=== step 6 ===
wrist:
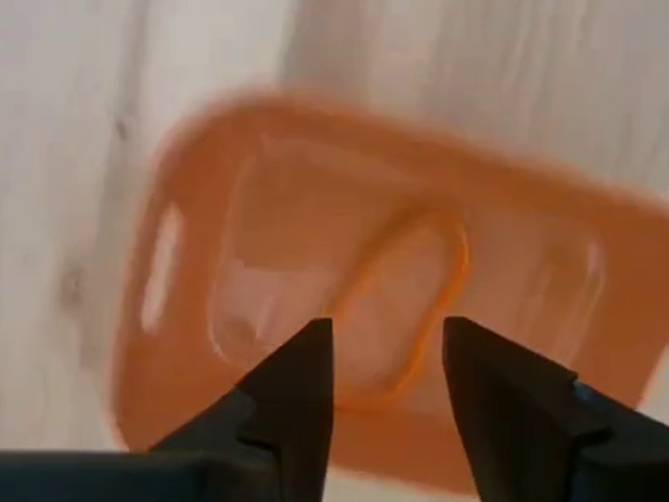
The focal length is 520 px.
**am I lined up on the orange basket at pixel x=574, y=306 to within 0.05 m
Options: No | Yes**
No

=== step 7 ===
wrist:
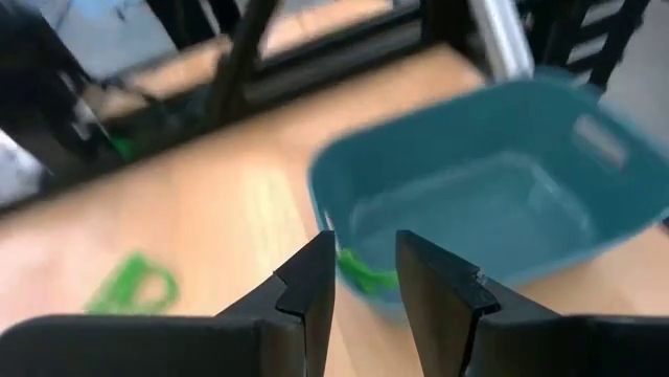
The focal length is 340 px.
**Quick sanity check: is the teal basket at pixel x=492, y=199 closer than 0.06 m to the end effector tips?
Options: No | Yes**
No

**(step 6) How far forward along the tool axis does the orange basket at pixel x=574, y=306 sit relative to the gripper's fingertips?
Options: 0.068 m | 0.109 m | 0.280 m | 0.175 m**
0.068 m

